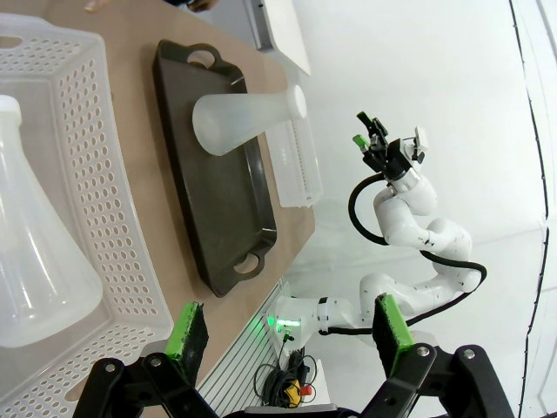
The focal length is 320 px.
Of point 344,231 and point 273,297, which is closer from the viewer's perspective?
point 273,297

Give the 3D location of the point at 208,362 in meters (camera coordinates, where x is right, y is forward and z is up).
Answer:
(-0.105, 0.436, -0.228)

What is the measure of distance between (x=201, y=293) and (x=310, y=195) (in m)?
0.473

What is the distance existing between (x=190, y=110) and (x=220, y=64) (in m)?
0.146

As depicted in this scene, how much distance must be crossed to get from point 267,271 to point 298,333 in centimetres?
49.1

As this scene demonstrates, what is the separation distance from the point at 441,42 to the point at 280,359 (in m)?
1.647

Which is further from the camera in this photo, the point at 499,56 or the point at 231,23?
the point at 231,23

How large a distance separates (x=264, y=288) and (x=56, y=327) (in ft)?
1.714

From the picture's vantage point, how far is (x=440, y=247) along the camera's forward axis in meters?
0.768

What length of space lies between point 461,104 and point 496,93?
0.733 feet

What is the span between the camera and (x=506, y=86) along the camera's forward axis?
125.6 cm

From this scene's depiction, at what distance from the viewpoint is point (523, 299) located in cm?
155.2

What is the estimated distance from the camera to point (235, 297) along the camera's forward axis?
54.5 centimetres

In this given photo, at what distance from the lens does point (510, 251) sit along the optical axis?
150.6 cm

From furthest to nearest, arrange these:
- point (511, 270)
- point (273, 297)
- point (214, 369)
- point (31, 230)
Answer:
1. point (511, 270)
2. point (273, 297)
3. point (214, 369)
4. point (31, 230)

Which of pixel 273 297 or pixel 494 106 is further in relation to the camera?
pixel 494 106

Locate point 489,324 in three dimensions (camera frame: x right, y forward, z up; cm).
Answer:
(141.7, 167.9, -74.5)

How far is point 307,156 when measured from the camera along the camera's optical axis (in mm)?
908

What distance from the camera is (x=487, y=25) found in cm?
118.0

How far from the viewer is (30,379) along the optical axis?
0.615ft

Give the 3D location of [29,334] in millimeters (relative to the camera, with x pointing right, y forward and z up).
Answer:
(-149, 137, -73)

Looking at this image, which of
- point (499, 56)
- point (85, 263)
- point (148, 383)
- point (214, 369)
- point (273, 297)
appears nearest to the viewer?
point (148, 383)

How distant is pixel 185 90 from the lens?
0.466 m
